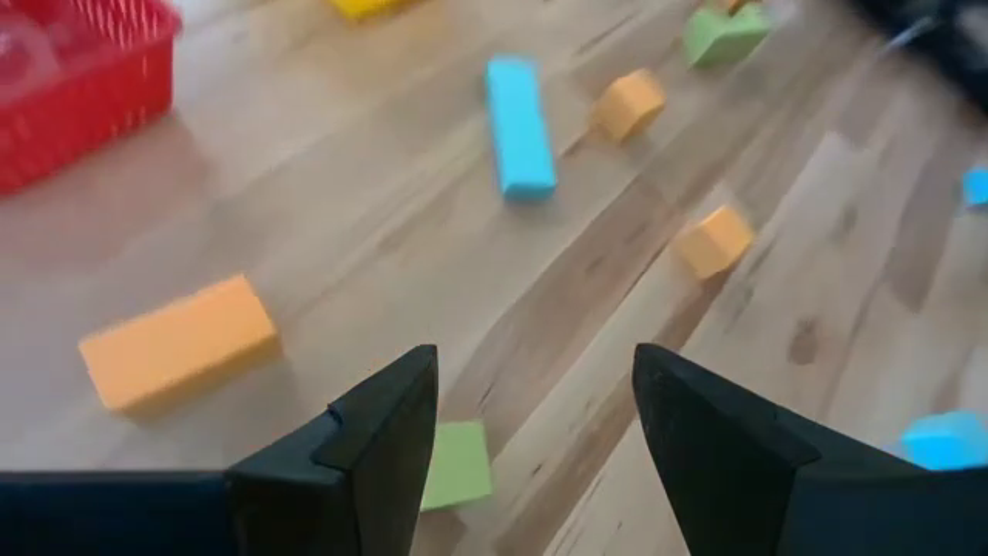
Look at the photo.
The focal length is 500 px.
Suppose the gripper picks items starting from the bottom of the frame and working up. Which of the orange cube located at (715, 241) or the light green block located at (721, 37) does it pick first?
The orange cube
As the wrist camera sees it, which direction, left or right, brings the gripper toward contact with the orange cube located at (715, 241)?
Right
